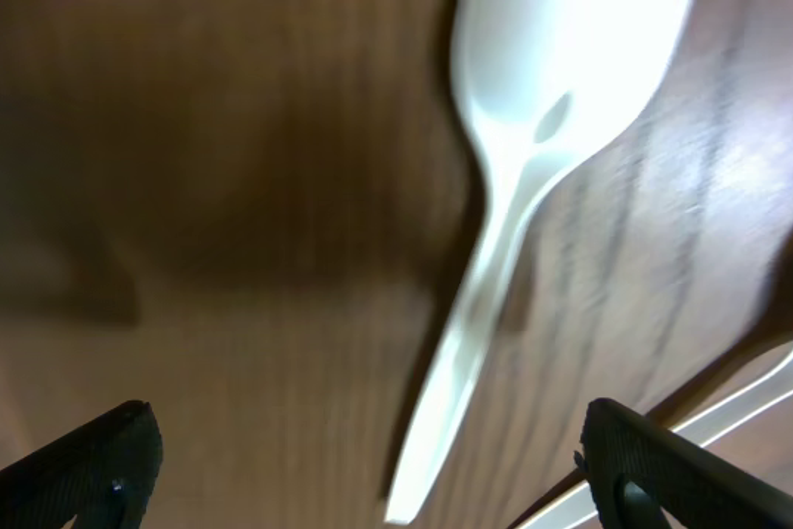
Up/down to aim the fingers at the white spoon at (x=558, y=59) (camera frame) ... up
the white spoon at (x=558, y=59) left/right from fingers (metres; count right as positive) ... 0.034
depth reading for the white spoon at (x=558, y=59) (metres) ... 0.083
